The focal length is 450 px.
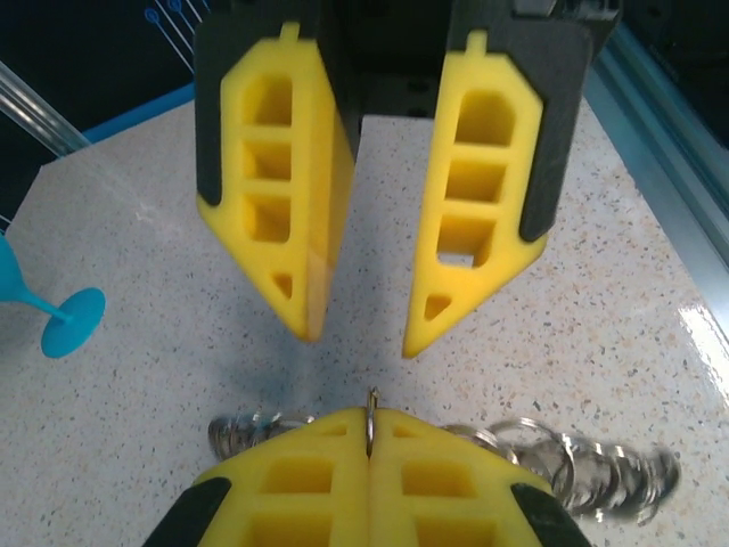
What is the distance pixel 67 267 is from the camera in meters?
0.486

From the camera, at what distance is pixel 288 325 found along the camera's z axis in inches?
3.85

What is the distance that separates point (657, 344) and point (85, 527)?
0.374 meters

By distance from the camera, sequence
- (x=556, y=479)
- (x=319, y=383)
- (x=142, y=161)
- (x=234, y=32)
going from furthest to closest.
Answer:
(x=142, y=161)
(x=319, y=383)
(x=556, y=479)
(x=234, y=32)

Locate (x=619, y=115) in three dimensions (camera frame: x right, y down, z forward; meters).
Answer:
(0.184, -0.114, 0.318)

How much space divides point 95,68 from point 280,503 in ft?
2.474

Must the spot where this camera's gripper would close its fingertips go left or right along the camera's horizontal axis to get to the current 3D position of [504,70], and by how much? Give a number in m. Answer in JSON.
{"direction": "right", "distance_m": 0.024}

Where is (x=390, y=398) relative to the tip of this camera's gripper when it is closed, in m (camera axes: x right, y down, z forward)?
(0.014, 0.041, 0.175)

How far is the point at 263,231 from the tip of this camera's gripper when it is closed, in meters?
0.050

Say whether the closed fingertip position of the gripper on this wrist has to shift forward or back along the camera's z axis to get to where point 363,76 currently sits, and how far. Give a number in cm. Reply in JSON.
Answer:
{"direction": "forward", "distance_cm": 3.5}

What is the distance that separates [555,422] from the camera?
0.227 metres

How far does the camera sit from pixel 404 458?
0.071 metres

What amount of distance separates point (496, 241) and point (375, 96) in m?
0.072

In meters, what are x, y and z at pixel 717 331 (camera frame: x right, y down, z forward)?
(0.178, 0.029, 0.221)

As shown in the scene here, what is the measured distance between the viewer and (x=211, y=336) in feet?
1.147

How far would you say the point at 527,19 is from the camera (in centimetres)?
7.9

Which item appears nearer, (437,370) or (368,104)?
(368,104)

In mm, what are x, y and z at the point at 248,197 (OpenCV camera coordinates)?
(-24, -16, 93)

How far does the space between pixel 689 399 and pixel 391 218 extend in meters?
0.217

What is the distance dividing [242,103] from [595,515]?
224 millimetres

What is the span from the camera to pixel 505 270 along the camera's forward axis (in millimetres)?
88

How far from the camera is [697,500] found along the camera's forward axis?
19.0 centimetres

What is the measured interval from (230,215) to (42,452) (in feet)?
1.238

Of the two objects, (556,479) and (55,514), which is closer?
(556,479)

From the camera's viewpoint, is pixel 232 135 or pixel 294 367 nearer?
pixel 232 135

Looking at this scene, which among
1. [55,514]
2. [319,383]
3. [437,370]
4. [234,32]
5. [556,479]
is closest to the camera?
[234,32]

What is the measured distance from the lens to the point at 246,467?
0.068 meters
